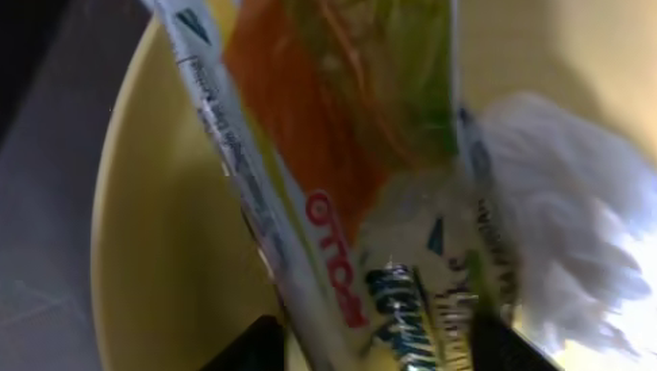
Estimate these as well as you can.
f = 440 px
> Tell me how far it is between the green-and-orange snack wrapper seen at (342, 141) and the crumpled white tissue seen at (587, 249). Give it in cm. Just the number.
7.1
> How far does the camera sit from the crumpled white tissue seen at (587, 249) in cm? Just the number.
10.1
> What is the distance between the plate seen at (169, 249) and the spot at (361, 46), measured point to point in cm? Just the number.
5.4
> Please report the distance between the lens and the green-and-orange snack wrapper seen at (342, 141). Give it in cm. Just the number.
7.3
